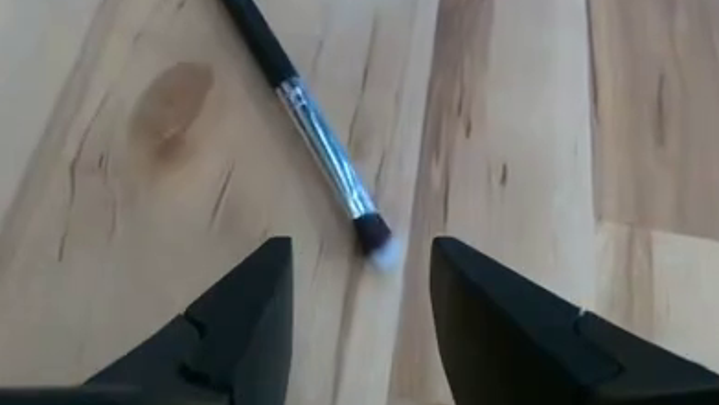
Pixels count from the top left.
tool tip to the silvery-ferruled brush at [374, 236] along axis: 0.027 m.
